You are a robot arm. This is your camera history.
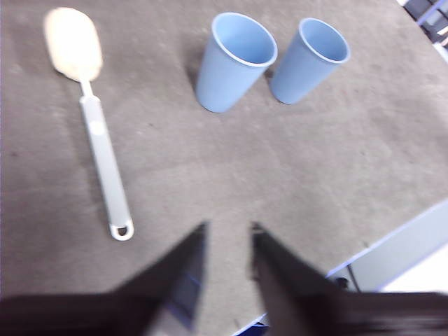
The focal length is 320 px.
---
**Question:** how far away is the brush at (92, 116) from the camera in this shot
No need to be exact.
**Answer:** Approximately 35cm.

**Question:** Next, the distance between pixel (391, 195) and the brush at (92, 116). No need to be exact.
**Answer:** Approximately 45cm.

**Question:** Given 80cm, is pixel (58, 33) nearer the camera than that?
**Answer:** Yes.

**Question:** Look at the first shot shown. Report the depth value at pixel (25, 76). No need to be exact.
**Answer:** Approximately 36cm.

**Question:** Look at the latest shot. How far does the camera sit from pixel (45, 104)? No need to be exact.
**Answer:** Approximately 36cm.

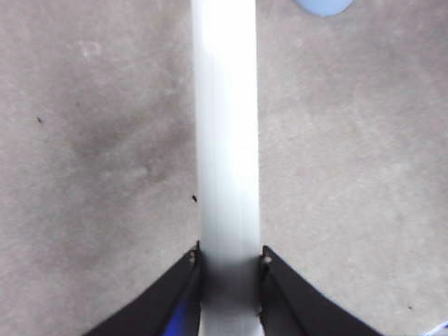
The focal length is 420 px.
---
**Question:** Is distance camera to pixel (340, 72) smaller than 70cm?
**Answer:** Yes.

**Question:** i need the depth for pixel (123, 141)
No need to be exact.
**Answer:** Approximately 31cm.

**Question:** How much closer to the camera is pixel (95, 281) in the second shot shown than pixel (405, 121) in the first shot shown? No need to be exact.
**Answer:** 36cm.

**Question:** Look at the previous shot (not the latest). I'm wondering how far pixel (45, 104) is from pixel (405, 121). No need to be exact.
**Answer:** Approximately 62cm.

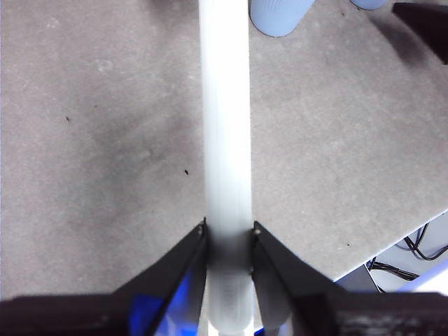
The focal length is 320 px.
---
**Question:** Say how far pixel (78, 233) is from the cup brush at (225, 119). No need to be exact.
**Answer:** Approximately 22cm.

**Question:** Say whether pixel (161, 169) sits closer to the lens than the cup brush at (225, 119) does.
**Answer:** No.

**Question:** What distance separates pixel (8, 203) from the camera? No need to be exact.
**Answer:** Approximately 28cm.

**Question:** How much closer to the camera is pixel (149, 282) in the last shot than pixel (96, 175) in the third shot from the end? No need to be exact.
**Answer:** 26cm.

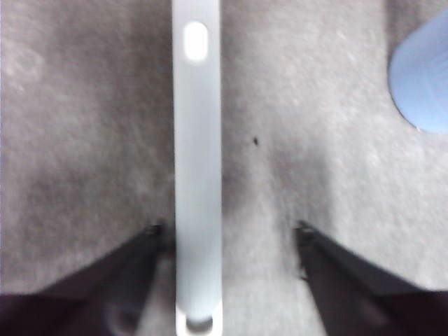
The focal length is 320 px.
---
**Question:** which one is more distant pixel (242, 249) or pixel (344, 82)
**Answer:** Pixel (344, 82).

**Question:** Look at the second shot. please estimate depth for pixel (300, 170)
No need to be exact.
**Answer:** Approximately 32cm.

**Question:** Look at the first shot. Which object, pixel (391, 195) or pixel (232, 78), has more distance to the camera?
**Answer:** Pixel (391, 195).

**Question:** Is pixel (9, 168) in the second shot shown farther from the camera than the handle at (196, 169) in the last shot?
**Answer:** Yes.

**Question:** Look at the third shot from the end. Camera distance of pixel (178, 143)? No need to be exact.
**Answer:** Approximately 31cm.

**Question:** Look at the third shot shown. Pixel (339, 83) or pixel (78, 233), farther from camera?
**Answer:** Pixel (339, 83).

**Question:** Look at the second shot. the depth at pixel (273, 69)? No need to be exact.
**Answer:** Approximately 34cm.

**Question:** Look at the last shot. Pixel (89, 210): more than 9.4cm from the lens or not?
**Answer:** Yes.

